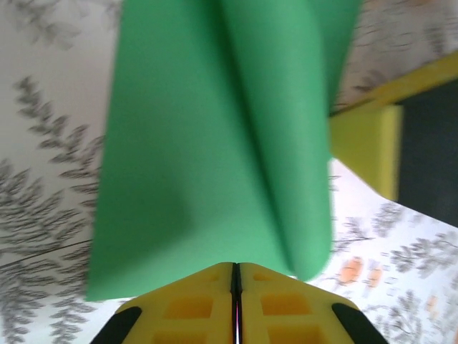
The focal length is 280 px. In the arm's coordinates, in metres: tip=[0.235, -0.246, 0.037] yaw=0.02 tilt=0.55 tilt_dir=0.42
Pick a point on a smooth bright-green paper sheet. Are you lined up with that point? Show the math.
Smooth bright-green paper sheet: pixel (215, 172)
Going straight down, the gripper lands at: (207, 244)
Offset right in the image ≈ 0.005 m
Offset up in the image ≈ 0.030 m
Image right, in the arm's axes = (cos(yaw), sin(yaw)) = (cos(0.02), sin(0.02)) = (1.000, 0.020)
Image up, in the arm's axes = (-sin(yaw), cos(yaw)) = (-0.020, 1.000)
Move = offset right · image right + offset up · image up = 0.005 · (1.000, 0.020) + 0.030 · (-0.020, 1.000) = (0.004, 0.030) m
Goal = tip + move = (0.235, -0.246) + (0.004, 0.030) = (0.239, -0.216) m
Distance to move = √(0.004² + 0.030²) = 0.030 m
Lined up (within 0.02 m)? 0.030 ≥ 0.02, so no
